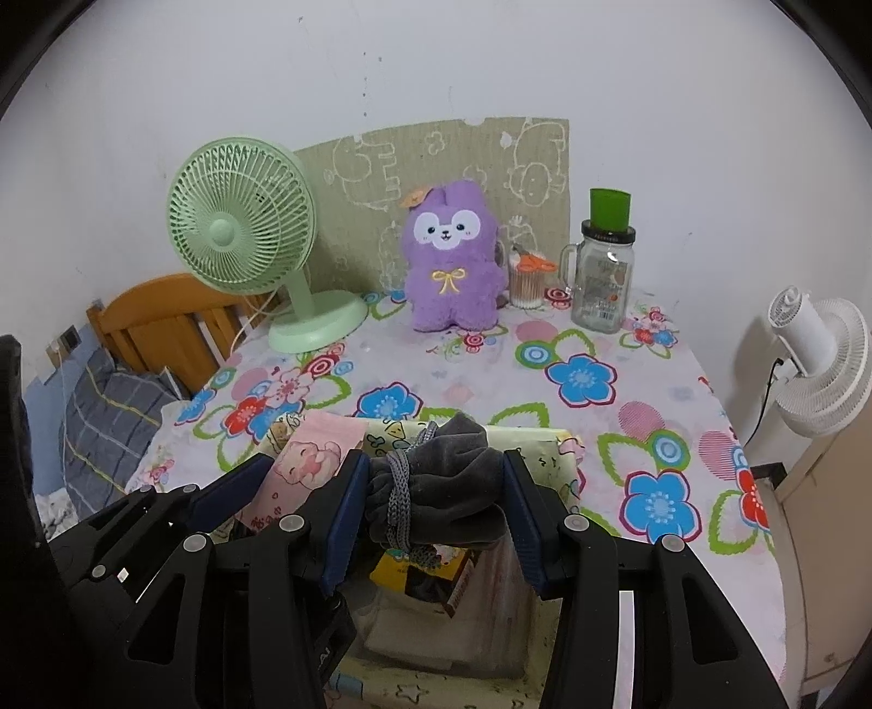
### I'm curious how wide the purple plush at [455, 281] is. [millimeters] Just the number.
118

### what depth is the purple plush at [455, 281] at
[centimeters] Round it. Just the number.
42

